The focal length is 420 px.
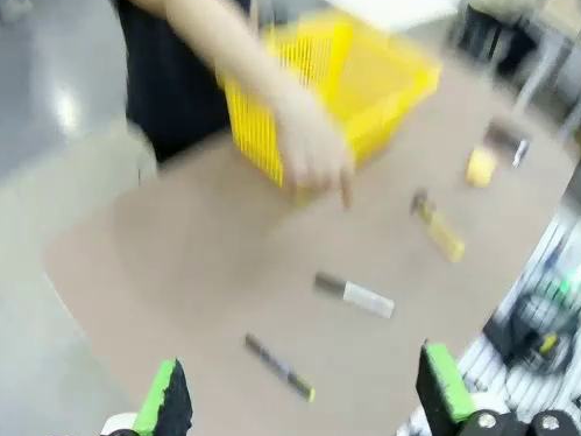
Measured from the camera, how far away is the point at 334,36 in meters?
0.817

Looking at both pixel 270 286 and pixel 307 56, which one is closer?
pixel 270 286

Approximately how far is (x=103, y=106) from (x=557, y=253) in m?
2.140

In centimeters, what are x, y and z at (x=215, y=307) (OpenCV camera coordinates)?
(-11.2, 13.4, 61.7)

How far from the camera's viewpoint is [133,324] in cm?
58.2

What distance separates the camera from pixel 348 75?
874mm

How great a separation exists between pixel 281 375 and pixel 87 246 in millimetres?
371

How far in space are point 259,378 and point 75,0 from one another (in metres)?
3.205

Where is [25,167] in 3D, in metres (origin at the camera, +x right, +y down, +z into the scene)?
(-1.280, -0.253, 1.746)

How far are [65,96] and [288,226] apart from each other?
1954 mm

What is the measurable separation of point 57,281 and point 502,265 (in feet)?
2.604

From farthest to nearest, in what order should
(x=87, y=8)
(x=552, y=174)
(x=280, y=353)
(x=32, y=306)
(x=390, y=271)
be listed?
(x=87, y=8), (x=32, y=306), (x=552, y=174), (x=390, y=271), (x=280, y=353)

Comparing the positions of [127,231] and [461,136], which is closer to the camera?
[127,231]

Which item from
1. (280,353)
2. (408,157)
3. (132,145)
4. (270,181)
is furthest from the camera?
(132,145)

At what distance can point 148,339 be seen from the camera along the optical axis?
0.574 metres

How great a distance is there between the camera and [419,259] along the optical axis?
2.355 ft

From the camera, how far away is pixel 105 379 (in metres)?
1.318

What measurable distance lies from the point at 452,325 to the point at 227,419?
393mm

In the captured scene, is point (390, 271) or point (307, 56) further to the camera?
point (307, 56)

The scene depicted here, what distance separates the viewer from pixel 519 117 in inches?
40.10

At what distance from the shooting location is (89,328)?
566 millimetres

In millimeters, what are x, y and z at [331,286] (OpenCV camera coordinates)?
(65, 108, 664)

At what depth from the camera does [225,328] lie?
0.603m
